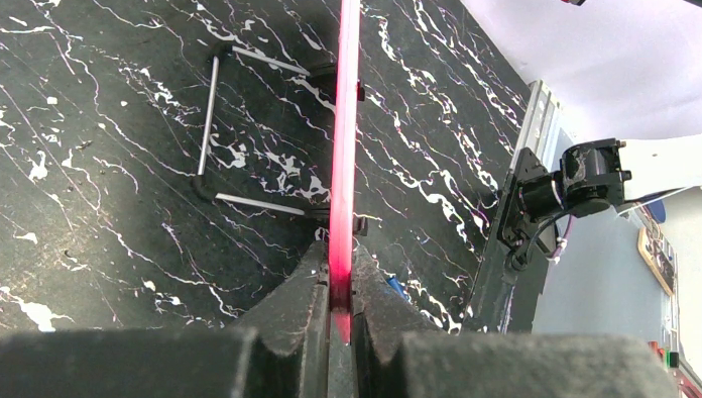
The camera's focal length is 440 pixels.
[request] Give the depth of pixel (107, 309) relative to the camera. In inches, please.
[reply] approx. 11.7 in
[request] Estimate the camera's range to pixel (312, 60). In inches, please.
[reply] approx. 19.1 in
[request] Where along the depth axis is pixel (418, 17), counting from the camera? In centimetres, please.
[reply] approx. 64.0 cm
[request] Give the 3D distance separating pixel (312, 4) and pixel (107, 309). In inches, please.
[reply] approx. 15.4 in
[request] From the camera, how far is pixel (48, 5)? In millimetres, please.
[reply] approx. 329 mm
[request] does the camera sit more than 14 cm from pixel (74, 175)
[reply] yes
